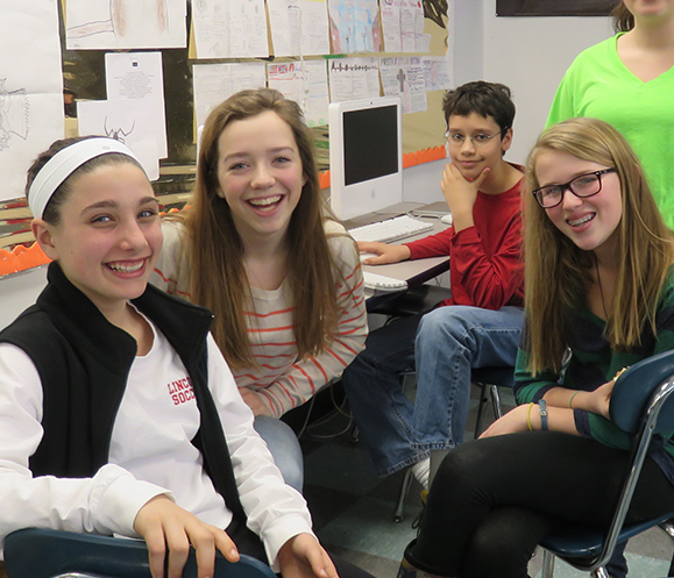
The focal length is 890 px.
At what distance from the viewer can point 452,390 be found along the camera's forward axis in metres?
2.18

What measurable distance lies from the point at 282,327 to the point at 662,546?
1.24m

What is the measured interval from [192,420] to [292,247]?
0.61 m

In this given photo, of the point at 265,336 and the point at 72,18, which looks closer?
the point at 265,336

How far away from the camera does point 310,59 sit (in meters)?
3.04

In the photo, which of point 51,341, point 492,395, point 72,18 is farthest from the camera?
point 492,395

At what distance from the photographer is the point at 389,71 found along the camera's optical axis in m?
3.52

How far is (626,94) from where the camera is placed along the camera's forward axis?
198cm

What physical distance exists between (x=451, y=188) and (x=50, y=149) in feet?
4.39

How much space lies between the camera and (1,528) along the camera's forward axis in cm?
95

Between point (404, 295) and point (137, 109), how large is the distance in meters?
1.00

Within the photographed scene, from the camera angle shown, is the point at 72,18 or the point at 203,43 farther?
the point at 203,43

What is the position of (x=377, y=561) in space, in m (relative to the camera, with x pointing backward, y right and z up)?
(-2.31, 0.10, -0.70)

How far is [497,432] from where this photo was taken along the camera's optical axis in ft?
5.42

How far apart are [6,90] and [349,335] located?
954 millimetres

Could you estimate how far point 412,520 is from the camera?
2517 mm

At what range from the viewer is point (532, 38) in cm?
407

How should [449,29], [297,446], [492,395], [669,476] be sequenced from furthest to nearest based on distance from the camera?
1. [449,29]
2. [492,395]
3. [297,446]
4. [669,476]

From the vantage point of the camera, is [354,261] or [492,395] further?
[492,395]

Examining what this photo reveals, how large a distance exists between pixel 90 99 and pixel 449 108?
0.98 metres

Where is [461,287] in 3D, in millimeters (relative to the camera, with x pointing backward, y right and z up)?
(-2350, 329, 3)

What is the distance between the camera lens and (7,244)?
6.84ft

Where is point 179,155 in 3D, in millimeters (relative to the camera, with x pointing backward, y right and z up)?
(-2562, -452, 385)
